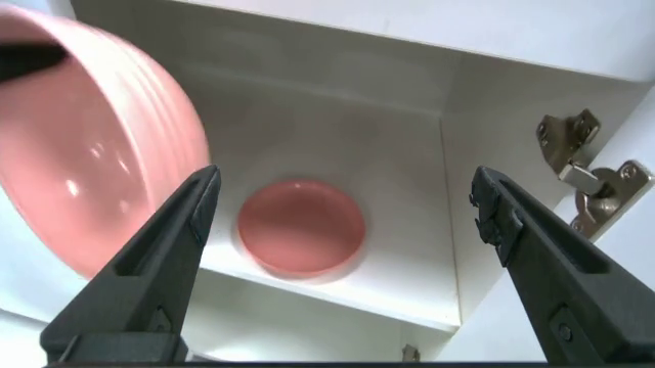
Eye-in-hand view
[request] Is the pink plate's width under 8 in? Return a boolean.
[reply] true
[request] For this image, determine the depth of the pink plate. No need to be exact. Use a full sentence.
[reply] The distance from the camera to the pink plate comes out to 17 in.
